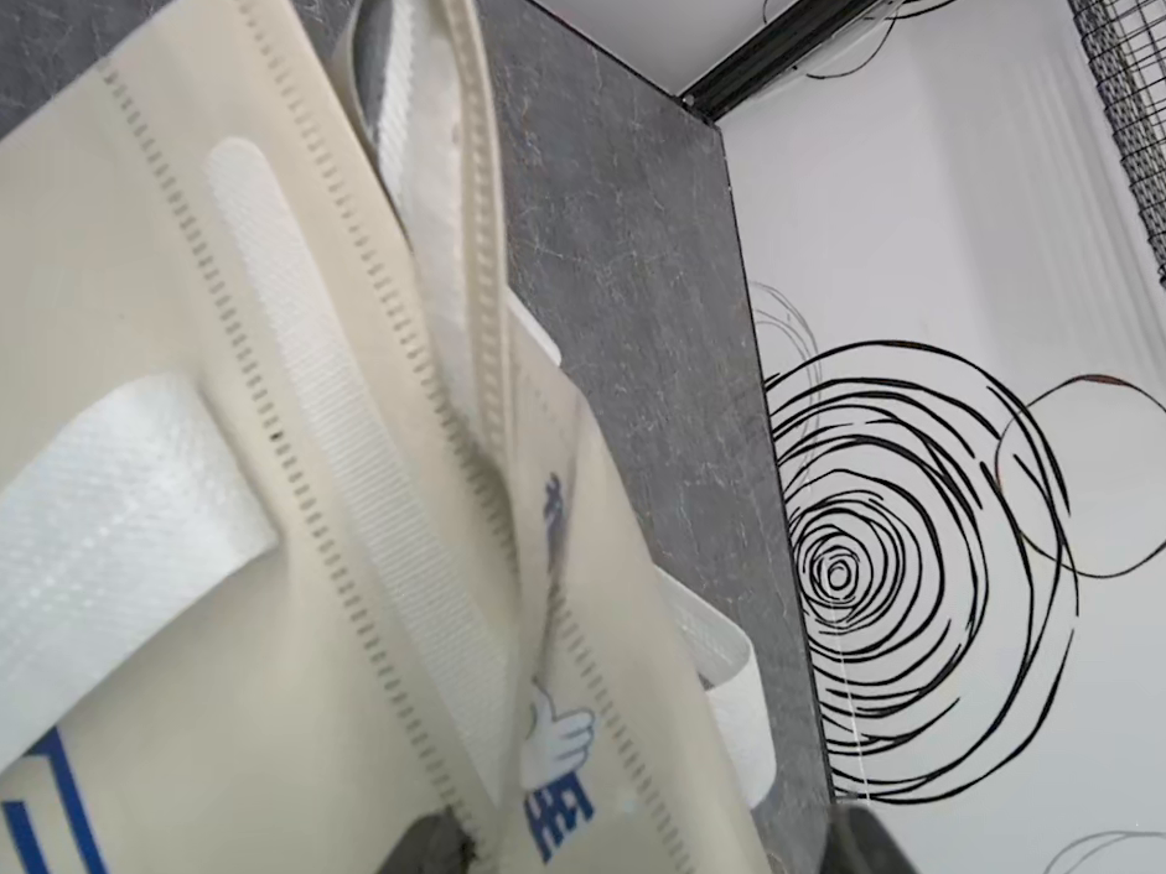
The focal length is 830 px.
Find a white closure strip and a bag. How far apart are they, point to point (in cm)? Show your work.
White closure strip: at (326, 374), depth ≈ 10.9 cm
Bag: at (285, 607), depth ≈ 11.1 cm
Gap across the image ≈ 3.0 cm
Depth gap = 11.1 - 10.9 = 0.2 cm
Straight-line distance = √(gap across the image² + depth gap²) = √(3.0² + 0.2²) = 3.0 cm
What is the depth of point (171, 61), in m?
0.115
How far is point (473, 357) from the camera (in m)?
0.100
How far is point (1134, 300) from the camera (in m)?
0.545
